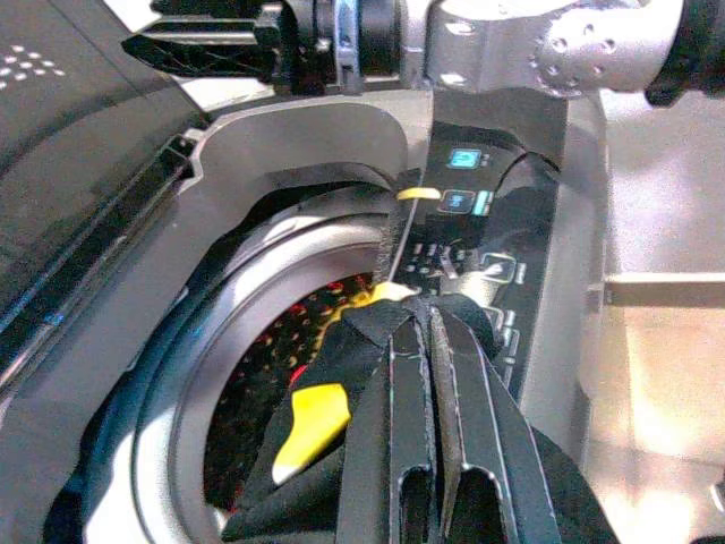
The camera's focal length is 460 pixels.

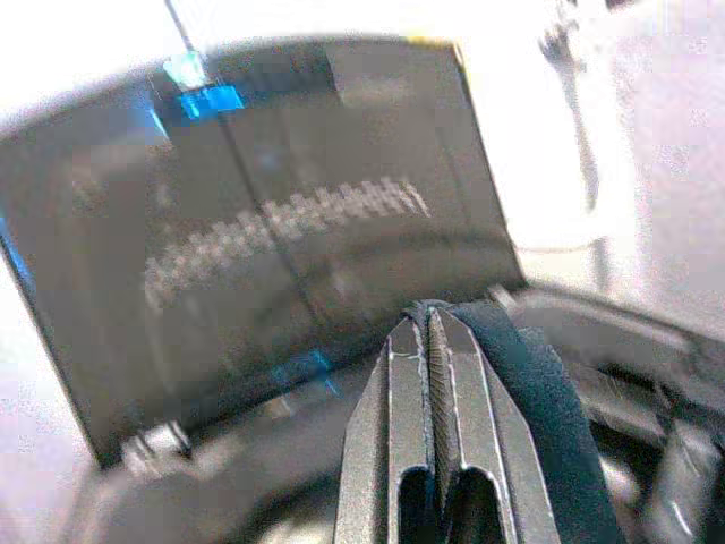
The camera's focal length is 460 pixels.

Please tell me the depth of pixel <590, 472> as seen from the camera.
10.1cm.
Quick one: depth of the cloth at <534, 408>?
10.2cm.
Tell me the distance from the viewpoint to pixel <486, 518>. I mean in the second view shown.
6.6cm.
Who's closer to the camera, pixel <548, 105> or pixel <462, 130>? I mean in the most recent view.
Pixel <462, 130>.
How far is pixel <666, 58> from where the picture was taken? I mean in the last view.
64.9cm.
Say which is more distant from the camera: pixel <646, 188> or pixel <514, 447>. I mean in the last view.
Pixel <646, 188>.
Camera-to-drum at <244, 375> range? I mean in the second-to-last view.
57.7cm.
